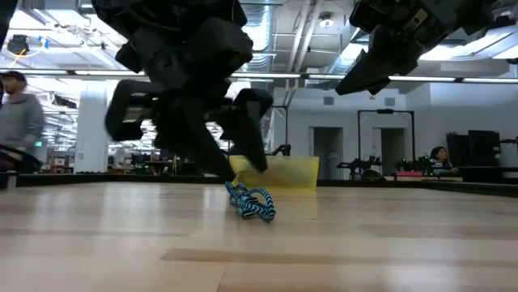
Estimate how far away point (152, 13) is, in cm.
32.0
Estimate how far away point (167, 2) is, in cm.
28.9
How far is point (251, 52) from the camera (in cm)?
24.9
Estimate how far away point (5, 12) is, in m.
0.380
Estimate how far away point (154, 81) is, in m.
0.210
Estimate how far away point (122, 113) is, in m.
0.194
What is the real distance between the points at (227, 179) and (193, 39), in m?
0.130
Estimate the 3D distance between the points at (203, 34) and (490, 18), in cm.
36.0
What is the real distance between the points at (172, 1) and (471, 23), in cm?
38.5
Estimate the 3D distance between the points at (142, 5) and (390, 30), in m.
0.282
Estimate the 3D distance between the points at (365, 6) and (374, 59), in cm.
7.7
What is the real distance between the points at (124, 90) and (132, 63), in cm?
15.2
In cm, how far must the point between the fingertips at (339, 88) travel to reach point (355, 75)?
2.6
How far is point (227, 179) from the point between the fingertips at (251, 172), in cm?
2.7
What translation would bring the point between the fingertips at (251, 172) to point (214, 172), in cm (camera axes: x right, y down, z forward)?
-3.2, -0.1, -1.3
